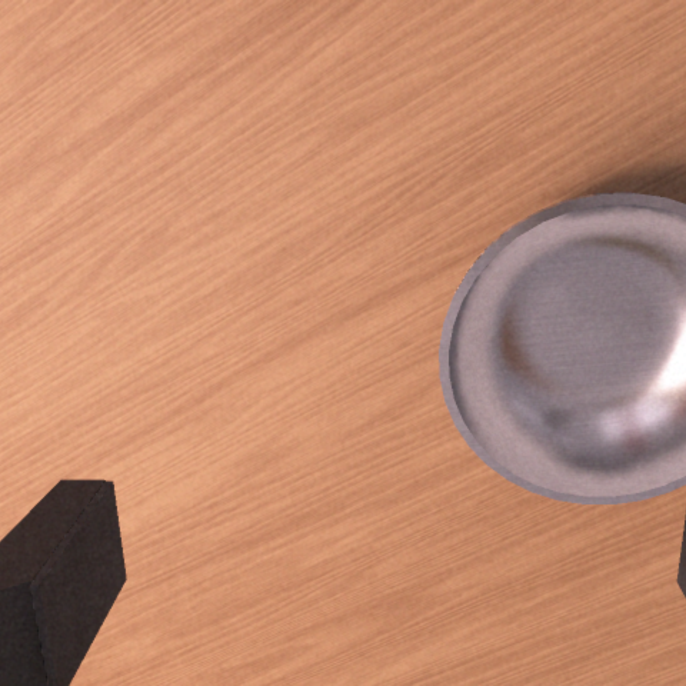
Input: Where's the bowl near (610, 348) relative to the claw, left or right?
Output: right
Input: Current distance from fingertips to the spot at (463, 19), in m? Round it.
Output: 0.16
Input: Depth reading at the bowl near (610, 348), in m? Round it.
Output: 0.26
